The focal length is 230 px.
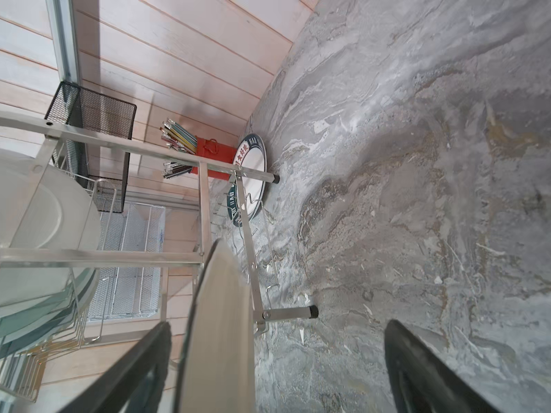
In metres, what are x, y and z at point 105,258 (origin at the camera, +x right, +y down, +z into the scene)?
(-0.164, 0.047, 0.224)

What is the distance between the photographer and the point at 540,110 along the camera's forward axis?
160 millimetres

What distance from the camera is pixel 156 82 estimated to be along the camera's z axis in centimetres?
53.3

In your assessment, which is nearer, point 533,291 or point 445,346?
point 533,291

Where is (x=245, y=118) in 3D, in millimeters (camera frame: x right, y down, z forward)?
(-85, -229, 642)

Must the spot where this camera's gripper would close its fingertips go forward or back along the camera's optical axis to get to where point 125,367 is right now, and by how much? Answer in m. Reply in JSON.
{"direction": "back", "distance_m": 0.029}

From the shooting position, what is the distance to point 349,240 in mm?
286

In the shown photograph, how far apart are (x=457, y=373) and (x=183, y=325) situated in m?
0.81

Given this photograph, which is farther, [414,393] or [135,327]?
[135,327]

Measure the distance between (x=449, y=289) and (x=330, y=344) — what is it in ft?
0.52

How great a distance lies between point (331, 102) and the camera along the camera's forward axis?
1.123ft

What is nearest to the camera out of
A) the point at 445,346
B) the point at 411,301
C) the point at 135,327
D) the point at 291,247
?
the point at 445,346

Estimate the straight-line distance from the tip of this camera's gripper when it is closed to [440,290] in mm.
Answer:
177

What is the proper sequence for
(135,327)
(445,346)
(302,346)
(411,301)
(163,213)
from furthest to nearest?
(163,213), (135,327), (302,346), (411,301), (445,346)

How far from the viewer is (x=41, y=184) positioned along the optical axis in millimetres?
260

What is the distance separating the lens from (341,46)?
0.34 metres

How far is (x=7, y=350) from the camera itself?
23.8 cm

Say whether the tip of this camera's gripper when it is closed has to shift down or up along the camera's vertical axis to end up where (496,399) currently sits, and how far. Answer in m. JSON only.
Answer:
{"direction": "down", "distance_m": 0.077}

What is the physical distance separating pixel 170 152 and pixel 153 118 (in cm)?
35.6

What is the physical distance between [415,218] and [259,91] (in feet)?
1.58

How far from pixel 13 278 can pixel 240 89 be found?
1.669 feet

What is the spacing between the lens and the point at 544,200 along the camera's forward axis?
0.505ft

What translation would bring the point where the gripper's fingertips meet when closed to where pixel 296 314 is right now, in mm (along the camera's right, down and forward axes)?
(27, 81, 204)

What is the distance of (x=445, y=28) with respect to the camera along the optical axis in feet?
0.72

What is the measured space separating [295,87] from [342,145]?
18.5 centimetres

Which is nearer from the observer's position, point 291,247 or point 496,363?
point 496,363

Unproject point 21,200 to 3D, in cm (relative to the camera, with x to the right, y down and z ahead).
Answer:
(-25.2, -0.5, 23.0)
